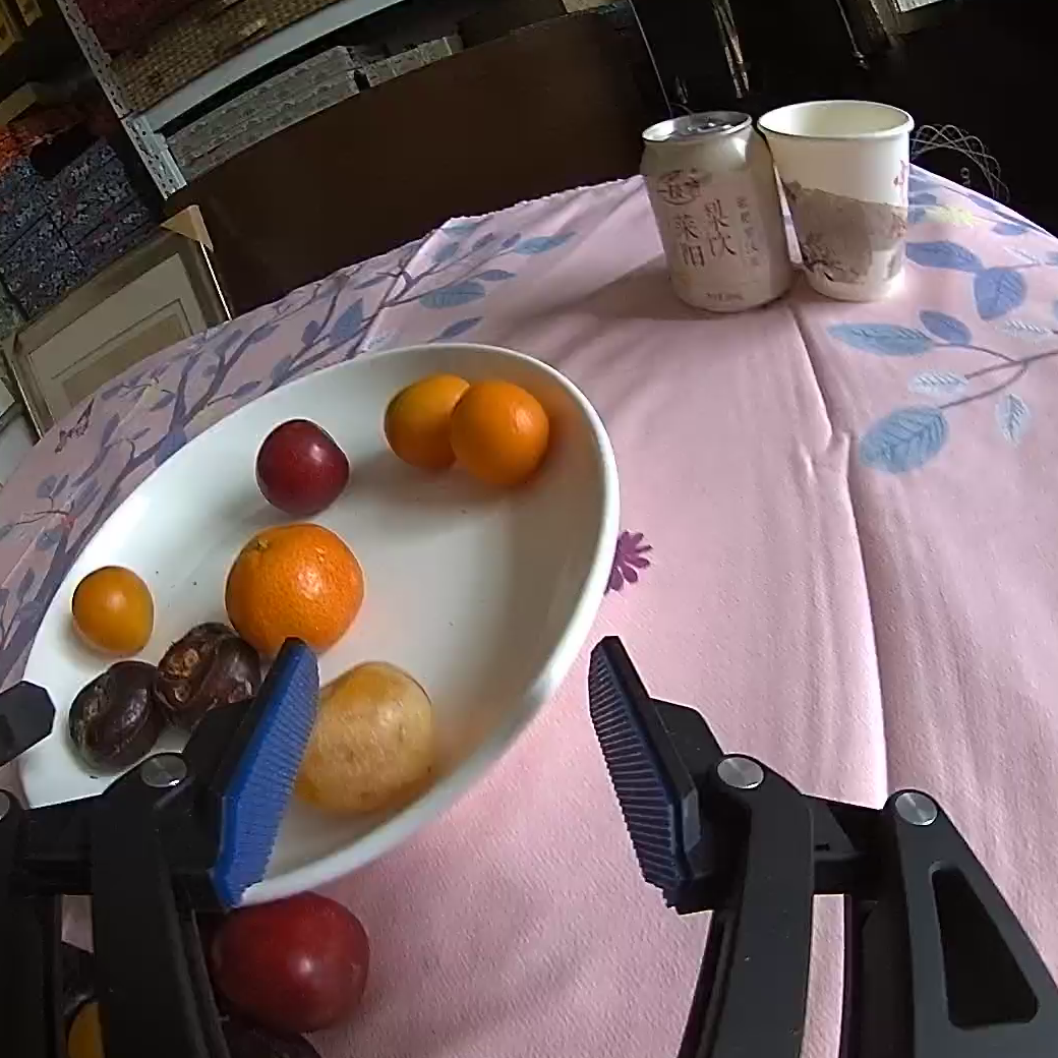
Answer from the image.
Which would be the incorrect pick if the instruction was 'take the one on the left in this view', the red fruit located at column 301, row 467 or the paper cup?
the paper cup
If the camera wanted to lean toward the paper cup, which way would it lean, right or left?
right
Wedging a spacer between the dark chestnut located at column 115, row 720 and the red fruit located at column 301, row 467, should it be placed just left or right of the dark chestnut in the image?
right
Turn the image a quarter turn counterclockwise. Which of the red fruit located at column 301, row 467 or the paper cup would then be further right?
the red fruit
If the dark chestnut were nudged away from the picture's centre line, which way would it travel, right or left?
left
